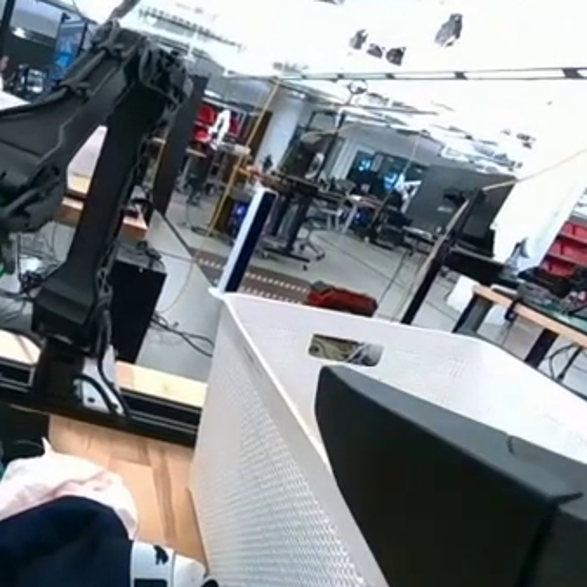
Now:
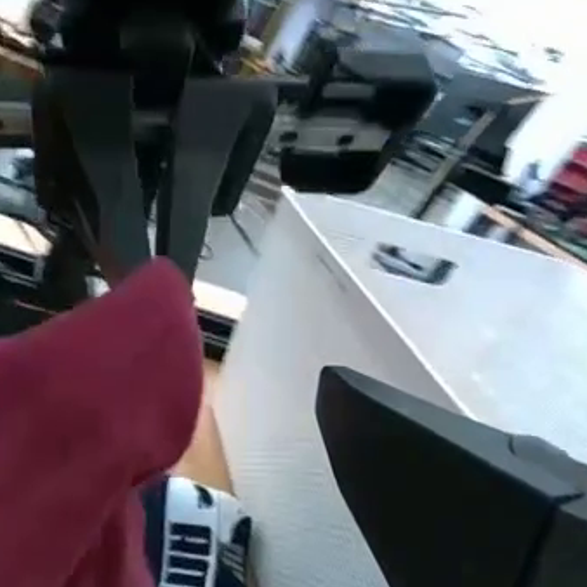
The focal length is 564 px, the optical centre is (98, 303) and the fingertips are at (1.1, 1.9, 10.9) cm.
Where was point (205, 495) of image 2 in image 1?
[162, 554]
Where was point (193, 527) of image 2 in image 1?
[152, 581]
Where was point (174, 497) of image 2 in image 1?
[137, 557]
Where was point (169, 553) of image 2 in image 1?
out of view
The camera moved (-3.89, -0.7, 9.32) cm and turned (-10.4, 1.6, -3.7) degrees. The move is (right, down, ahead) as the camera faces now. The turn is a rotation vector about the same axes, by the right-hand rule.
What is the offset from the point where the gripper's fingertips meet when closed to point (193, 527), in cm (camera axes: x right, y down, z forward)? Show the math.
In image 1: (152, 581)
Lens distortion: small
Corrected for the turn = (152, 581) rotated by (10.4, -1.6, 3.7) degrees = (119, 465)
Disparity in x = 119 - 193 = -74 px
Pixels from centre = 119 - 98 = 21 px
Depth = (focal length * move right - pixels from centre * move ahead) / disparity = (564 * (-3.89) - 21 * 9.32) / (-74) = (-2193.96 - 195.72) / (-74) = -2389.68 / (-74) = 32.3 cm
Right of the camera = (x - centre x) * depth / focal length = (193 - 98) * 32.3 / 564 = 5.4 cm
Down from the camera = (y - centre y) * depth / focal length = (527 - 303) * 32.3 / 564 = 12.8 cm
From the fingertips = (right, down, depth) - fingertips = (5.4, 12.8, 32.3) - (1.1, 1.9, 10.9) = (4.3, 10.9, 21.4) cm
If I closed now, would that point be between the fingertips? no
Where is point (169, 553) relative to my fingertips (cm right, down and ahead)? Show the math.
In image 1: out of view, so can't triangulate
Depth by eye ≈ 31.1 cm
Right of the camera = (x - centre x) * depth / focal length = (169 - 98) * 31.1 / 564 = 3.9 cm
Down from the camera = (y - centre y) * depth / focal length = (553 - 303) * 31.1 / 564 = 13.8 cm
From the fingertips = (right, down, depth) - fingertips = (3.9, 13.8, 31.1) - (1.1, 1.9, 10.9) = (2.8, 11.9, 20.2) cm
If I closed now, would that point be between the fingertips? no
